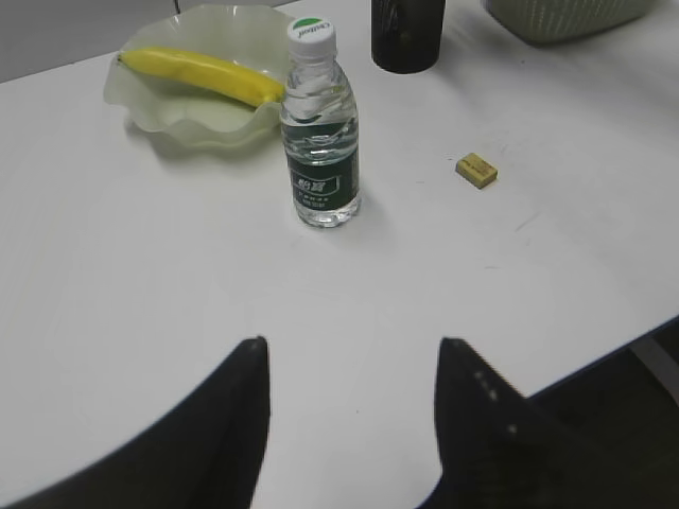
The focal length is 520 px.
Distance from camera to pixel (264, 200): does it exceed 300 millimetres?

Yes.

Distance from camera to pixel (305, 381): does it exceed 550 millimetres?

No.

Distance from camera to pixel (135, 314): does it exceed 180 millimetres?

Yes.

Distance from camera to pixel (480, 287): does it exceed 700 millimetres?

No.

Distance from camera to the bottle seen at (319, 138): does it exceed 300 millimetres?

Yes.

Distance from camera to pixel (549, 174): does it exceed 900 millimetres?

No.

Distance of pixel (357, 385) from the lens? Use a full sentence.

The distance between the camera and pixel (357, 385) comes out to 363 millimetres.

